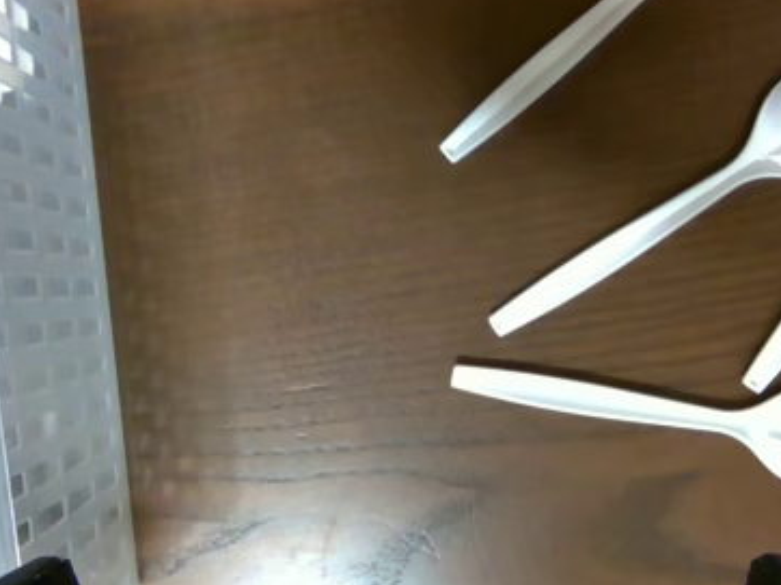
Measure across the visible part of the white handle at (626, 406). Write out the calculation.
Actual size: about 10.0 cm
Edges: (454, 375), (732, 426)
Size in the image = sqrt((732 - 454)^2 + (426 - 375)^2) = 283 px
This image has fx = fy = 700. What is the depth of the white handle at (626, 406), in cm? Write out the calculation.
Depth = focal length * actual size / size in the image = 700 * 10.0 / 283 = 24.7 cm
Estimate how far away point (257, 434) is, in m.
0.261
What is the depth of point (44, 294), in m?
0.208
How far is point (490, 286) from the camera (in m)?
0.250
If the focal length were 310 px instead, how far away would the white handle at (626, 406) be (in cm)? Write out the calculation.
Depth = focal length * actual size / size in the image = 310 * 10.0 / 283 = 11.0 cm
